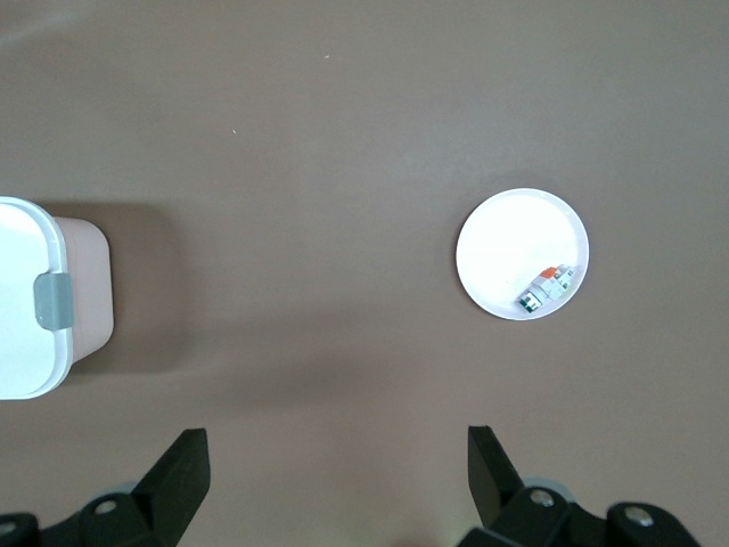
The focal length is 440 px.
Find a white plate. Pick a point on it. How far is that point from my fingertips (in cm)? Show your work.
Where the fingertips would meet: at (338, 435), depth ≈ 16.4 cm
White plate: at (501, 245), depth ≈ 62.8 cm
Forward = object depth - fingertip depth = 62.8 - 16.4 = 46.4 cm
Right of the fingertips ≈ 20.3 cm
Down from the fingertips ≈ -10.2 cm
Total distance = √(forward² + right² + down²) = √(46.4² + 20.3² + (-10.2)²) = 51.7 cm
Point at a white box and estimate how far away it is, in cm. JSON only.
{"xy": [23, 295], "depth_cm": 49.9}
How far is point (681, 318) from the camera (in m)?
0.64
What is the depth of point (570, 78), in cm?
60.5
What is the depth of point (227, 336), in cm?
65.9
